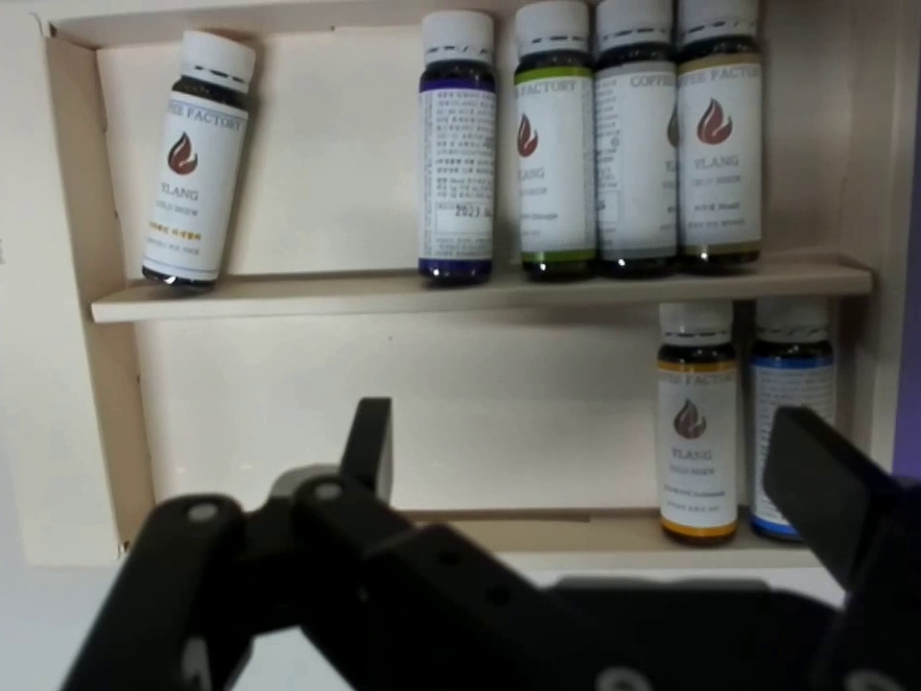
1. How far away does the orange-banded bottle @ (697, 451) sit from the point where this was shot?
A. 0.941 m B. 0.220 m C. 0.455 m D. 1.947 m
B. 0.220 m
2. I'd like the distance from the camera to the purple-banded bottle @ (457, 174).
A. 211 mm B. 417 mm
A. 211 mm
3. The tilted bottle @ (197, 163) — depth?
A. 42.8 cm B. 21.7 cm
B. 21.7 cm
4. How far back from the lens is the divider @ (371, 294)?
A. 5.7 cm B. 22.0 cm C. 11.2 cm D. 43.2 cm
B. 22.0 cm
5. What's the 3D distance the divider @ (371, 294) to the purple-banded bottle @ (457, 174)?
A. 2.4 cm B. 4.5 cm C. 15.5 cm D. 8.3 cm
B. 4.5 cm
